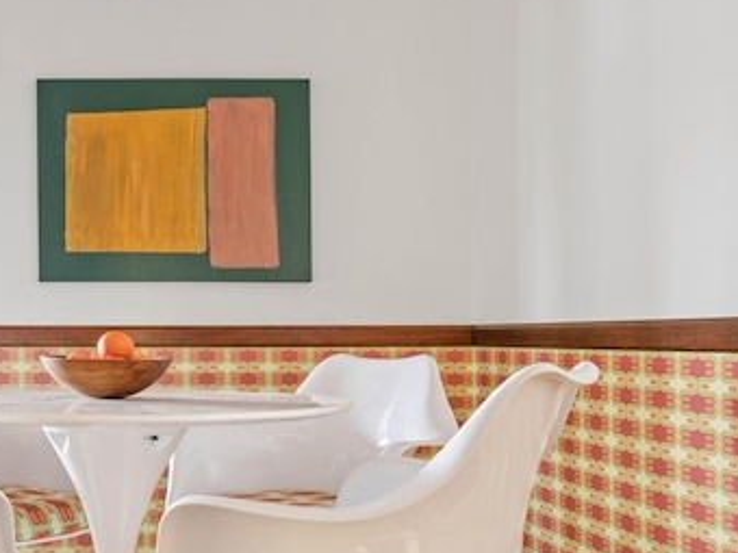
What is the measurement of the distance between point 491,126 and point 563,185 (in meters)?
0.61

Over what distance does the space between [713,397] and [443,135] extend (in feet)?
5.80

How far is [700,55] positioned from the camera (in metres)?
2.44

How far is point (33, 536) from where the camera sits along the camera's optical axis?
77.5 inches

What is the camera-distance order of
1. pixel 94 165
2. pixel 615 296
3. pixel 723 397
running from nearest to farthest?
pixel 723 397 < pixel 615 296 < pixel 94 165

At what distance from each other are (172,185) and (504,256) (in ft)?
4.23

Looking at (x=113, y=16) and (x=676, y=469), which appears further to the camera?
(x=113, y=16)

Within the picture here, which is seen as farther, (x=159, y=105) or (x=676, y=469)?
(x=159, y=105)

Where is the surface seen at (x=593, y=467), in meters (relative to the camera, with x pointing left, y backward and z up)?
(-0.66, -2.83, -0.57)

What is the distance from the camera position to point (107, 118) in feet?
11.6

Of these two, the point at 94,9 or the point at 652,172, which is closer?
the point at 652,172

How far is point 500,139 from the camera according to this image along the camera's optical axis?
3567mm

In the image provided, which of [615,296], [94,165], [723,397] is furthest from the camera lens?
[94,165]

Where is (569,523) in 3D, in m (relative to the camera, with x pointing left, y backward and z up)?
(-0.62, -2.97, -0.77)

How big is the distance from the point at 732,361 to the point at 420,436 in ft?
2.45

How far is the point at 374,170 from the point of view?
12.2 ft

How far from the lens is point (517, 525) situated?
1.45 metres

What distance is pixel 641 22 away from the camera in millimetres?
2694

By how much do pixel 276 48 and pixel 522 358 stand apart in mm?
1531

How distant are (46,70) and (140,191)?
0.60 meters

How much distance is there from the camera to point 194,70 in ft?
11.9

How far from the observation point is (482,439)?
1.38m

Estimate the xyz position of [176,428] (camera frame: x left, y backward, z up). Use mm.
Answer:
(326, -1549, -258)
